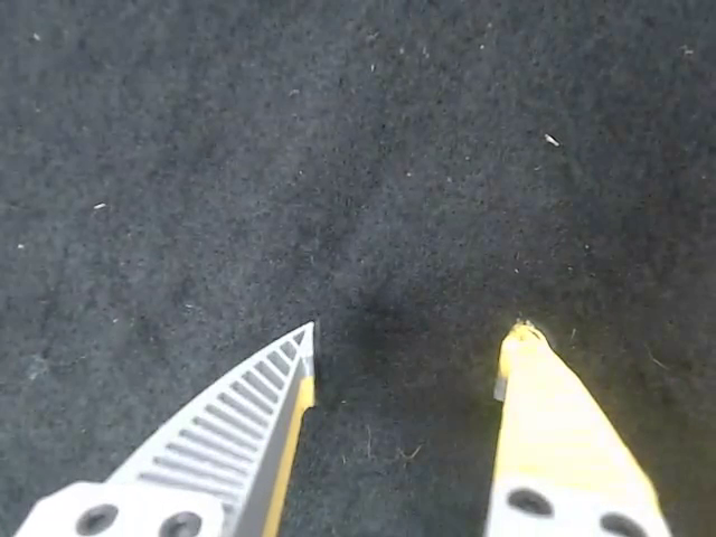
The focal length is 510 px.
Not the pixel distance, the real one: how far is the surface at (618, 507) from the surface at (245, 431), in mm? Return JSON.

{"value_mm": 60}

Of the surface at (572, 480) and the surface at (245, 333), which is a longer way from the camera? Return JSON.

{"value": "surface at (245, 333)"}

Is the distance from the camera to the surface at (618, 507) smaller than the distance from the camera to the surface at (550, 371)? Return JSON.

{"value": true}

What is the distance between the camera and the surface at (679, 28), in mm? Return JSON.

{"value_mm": 131}

What's the distance from my viewpoint to the surface at (245, 431), in mm? Return JSON.

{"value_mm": 91}

